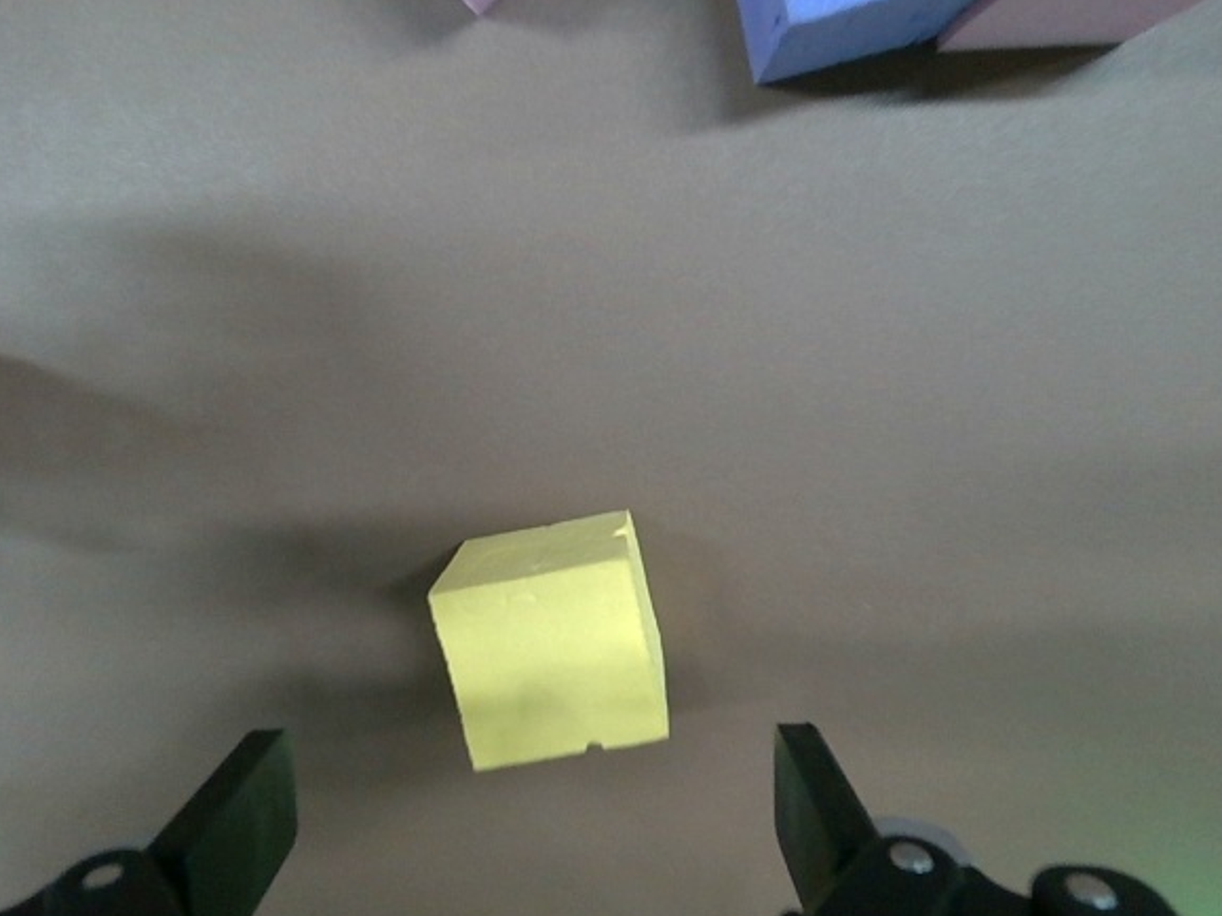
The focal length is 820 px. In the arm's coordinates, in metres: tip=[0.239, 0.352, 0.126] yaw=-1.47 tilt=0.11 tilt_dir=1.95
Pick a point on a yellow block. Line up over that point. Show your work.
Yellow block: pixel (551, 638)
Going straight down, the gripper lands at: (576, 609)
Offset right in the image ≈ -0.008 m
Offset up in the image ≈ -0.008 m
Image right, in the arm's axes = (cos(yaw), sin(yaw)) = (cos(-1.47), sin(-1.47)) = (0.101, -0.995)
Image up, in the arm's axes = (-sin(yaw), cos(yaw)) = (0.995, 0.101)
Move = offset right × image right + offset up × image up = -0.008 × (0.101, -0.995) + (-0.008) × (0.995, 0.101) = (-0.009, 0.007) m
New position = tip + move = (0.239, 0.352) + (-0.009, 0.007) = (0.230, 0.359) m
Distance to move = √((-0.009)² + 0.007²) = 0.011 m
Lined up to begin with (within 0.02 m)? 0.011 < 0.02, so yes
